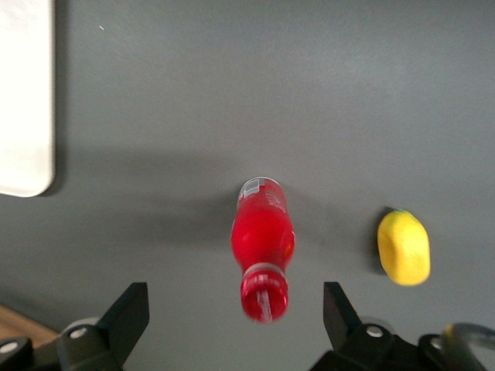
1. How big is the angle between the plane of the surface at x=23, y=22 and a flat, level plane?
1 deg.
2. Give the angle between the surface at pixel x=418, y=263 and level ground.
3 deg.
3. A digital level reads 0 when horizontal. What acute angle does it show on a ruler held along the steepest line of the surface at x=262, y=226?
69 deg.
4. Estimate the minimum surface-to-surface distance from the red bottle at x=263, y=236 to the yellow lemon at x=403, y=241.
0.119 m.
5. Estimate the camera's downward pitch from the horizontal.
75 deg.
